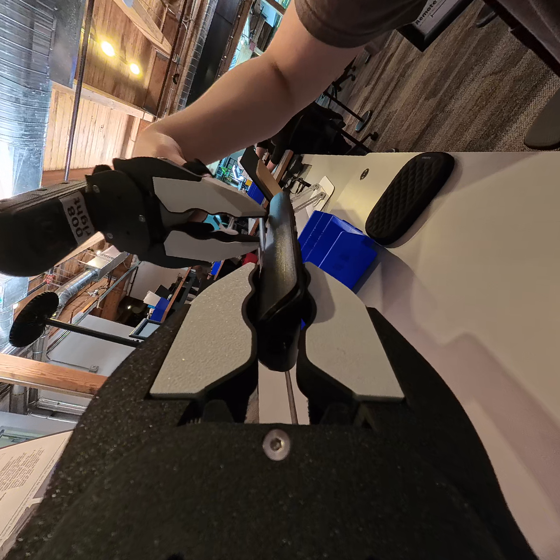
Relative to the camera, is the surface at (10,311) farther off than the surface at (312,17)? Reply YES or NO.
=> YES
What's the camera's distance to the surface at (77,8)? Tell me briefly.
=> Roughly 69.4 inches from the viewpoint.
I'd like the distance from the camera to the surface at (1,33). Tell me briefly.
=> Maybe 57.9 inches.
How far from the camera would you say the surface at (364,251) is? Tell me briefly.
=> Estimated at 18.6 inches.
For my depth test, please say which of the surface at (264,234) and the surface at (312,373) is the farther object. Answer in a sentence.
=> The surface at (264,234) lies farther out.
